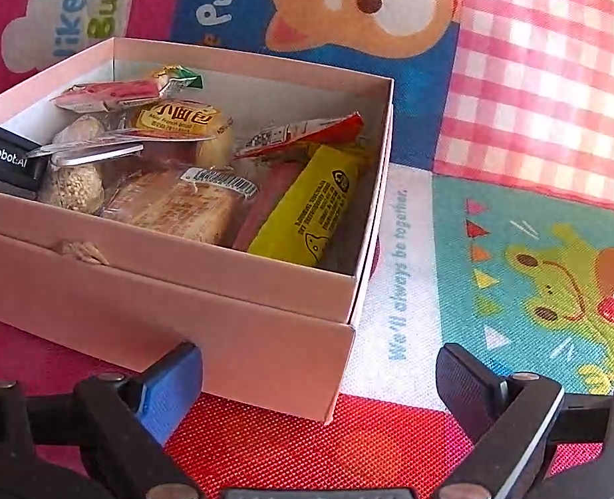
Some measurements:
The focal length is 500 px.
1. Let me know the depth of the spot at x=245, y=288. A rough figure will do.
I'd say 14 centimeters.
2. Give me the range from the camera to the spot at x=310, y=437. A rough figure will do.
Looks like 17 centimeters.
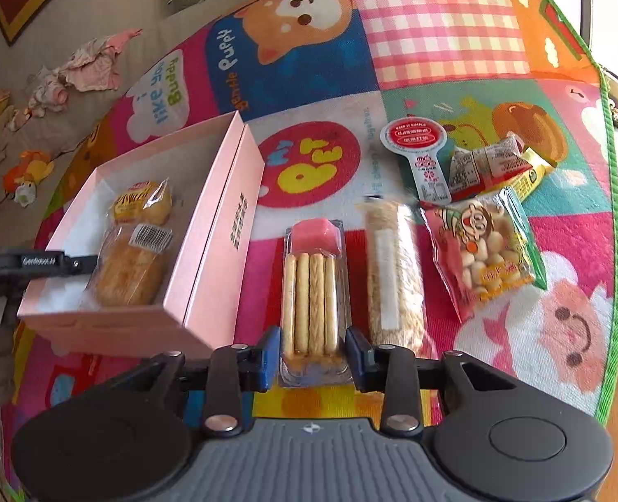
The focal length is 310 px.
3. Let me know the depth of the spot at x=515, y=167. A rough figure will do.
I'd say 17 centimeters.
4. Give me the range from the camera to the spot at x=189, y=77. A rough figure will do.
Looks like 34 centimeters.
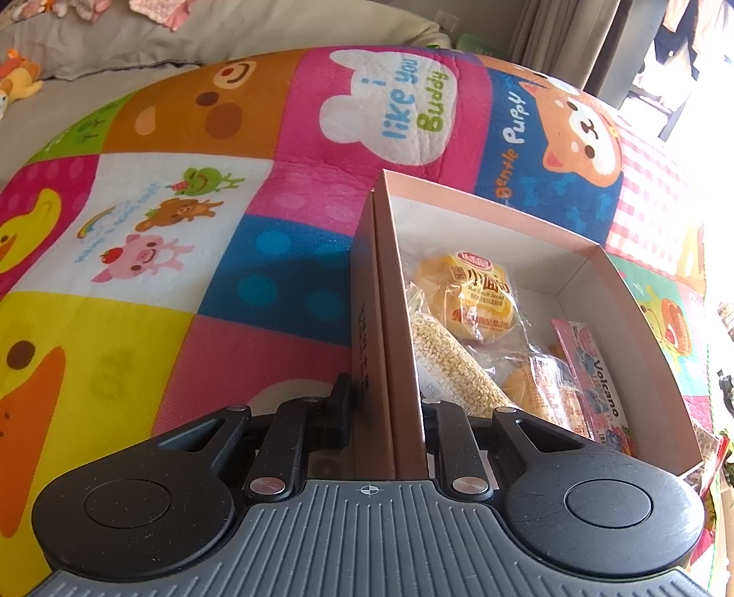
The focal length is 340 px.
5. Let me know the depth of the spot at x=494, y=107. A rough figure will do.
I'd say 30 centimeters.
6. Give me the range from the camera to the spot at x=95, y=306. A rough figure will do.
Looks like 15 centimeters.
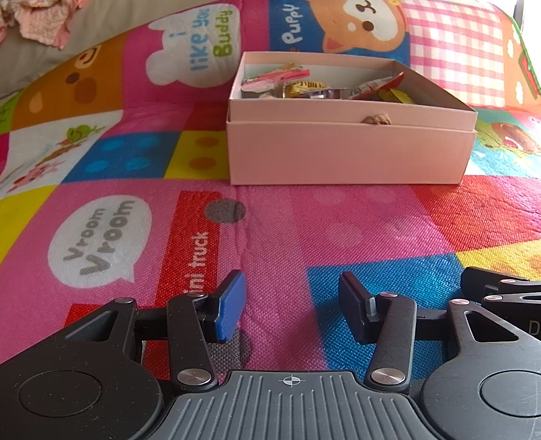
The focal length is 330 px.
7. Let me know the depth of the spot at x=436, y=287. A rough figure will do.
I'd say 17 centimeters.
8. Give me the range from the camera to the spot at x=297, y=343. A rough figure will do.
Looks like 14 centimeters.
